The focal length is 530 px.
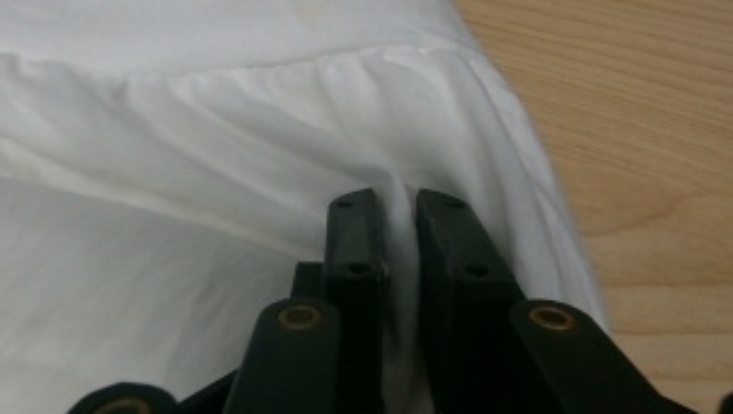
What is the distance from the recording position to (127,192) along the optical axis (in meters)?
0.11

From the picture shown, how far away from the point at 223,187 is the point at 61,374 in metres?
0.04

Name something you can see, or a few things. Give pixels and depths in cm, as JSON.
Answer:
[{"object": "garment", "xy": [71, 223], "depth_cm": 10.0}]

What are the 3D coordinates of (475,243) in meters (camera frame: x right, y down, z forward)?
(0.017, 0.006, 0.085)

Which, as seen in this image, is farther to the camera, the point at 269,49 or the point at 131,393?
the point at 269,49

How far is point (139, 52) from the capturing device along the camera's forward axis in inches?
5.03

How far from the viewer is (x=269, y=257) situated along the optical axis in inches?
4.08

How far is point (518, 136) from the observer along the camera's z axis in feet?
0.41

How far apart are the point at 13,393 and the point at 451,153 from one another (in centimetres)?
9.5

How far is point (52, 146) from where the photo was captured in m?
0.11

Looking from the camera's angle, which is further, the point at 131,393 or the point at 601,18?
the point at 601,18

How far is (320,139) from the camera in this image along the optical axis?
11.8 cm

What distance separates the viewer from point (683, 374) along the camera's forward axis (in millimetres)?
116

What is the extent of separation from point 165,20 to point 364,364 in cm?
10.5

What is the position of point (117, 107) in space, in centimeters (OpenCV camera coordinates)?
(-5.5, -2.2, 11.4)

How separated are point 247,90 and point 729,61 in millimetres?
143

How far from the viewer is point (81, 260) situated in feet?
0.32

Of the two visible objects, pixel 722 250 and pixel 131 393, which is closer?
pixel 131 393
